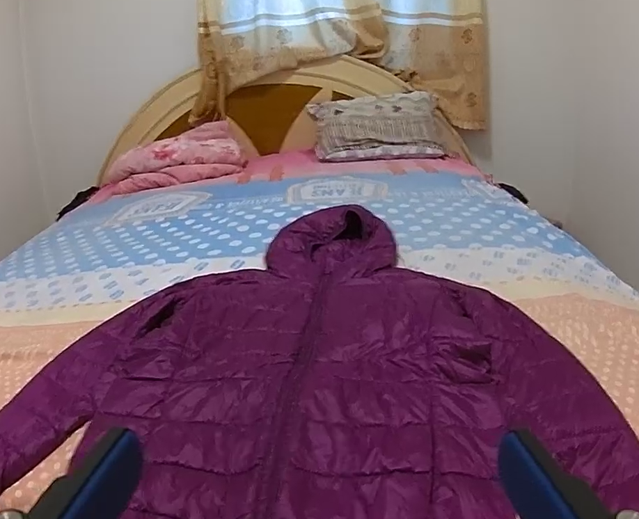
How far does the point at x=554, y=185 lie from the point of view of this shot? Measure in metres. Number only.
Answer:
2.046
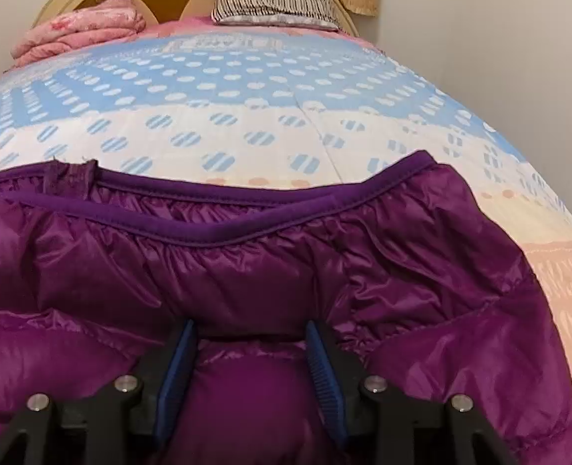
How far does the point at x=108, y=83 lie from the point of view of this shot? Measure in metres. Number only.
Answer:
0.399
